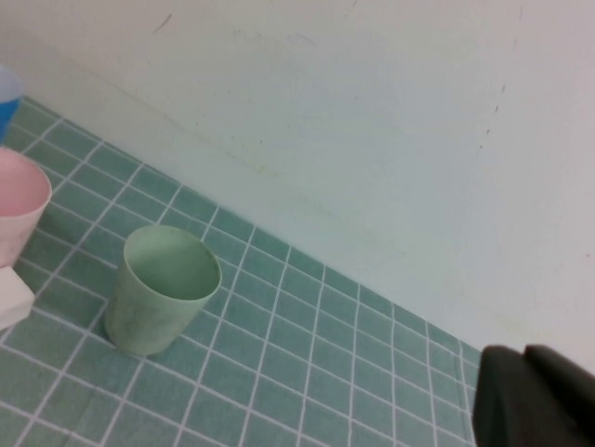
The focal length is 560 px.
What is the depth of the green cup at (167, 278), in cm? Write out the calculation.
Physical span ≈ 10.6 cm
Endpoints: (147, 354), (181, 230)
Apparent span = √((181 − 147)² + (354 − 230)²) = 129 px
Distance from the camera = focal length × physical span / apparent span = 560 × 10.6 / 129 = 46.0 cm
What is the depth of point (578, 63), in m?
0.535
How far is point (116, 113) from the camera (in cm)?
64.0
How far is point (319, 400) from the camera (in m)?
0.533
